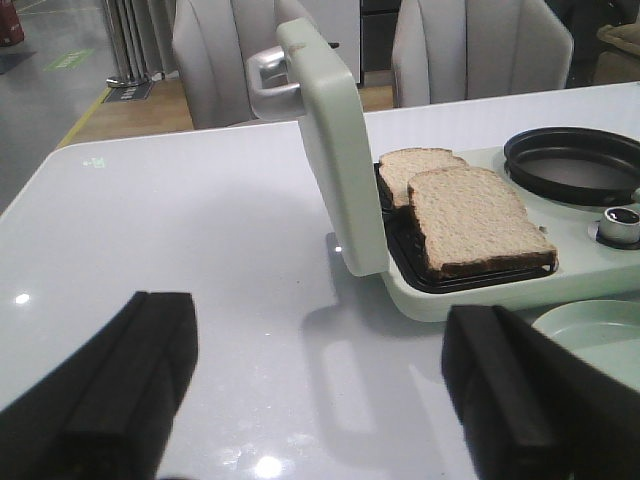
> Is the point at column 551, row 282 more in the foreground than the point at column 132, row 214? (Y/N)
Y
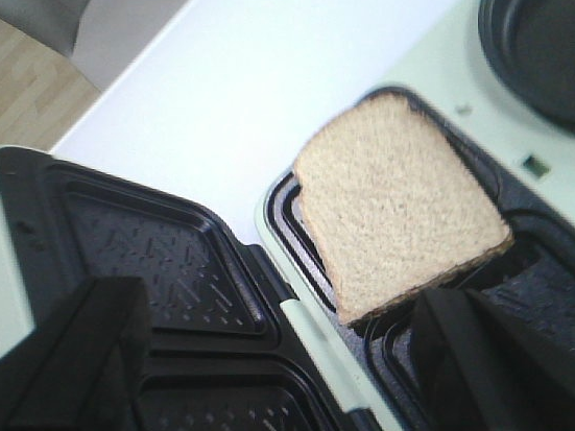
> Is the point at column 313, row 264 more in the foreground than the point at column 497, row 327? (Y/N)
N
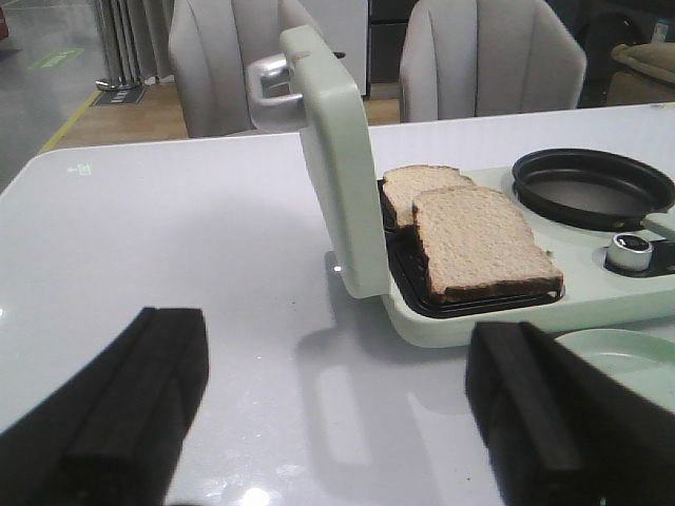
> Is the point at column 252, row 396 more in the foreground than the point at column 289, row 317? (Y/N)
Y
